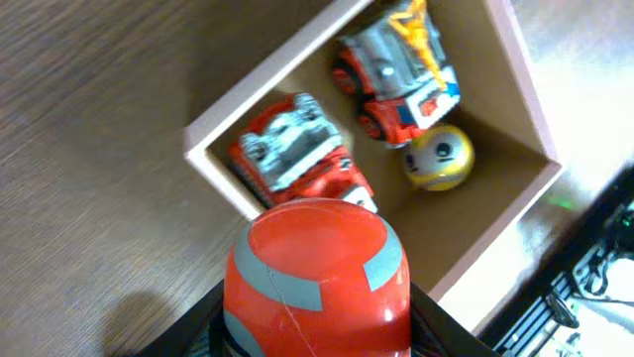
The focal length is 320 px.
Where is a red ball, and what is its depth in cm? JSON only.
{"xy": [315, 278], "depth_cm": 6.9}
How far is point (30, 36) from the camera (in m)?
0.190
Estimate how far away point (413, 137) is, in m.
0.256
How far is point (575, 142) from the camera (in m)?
0.402
